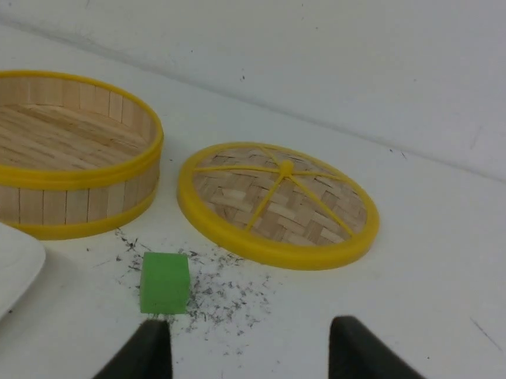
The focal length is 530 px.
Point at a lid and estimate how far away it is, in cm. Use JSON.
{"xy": [270, 202], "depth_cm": 52.9}
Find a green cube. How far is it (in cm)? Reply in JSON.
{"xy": [166, 278], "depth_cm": 40.0}
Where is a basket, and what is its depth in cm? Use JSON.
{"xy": [41, 139], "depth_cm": 53.8}
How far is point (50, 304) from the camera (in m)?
0.400
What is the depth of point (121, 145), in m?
0.548
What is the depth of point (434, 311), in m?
0.483
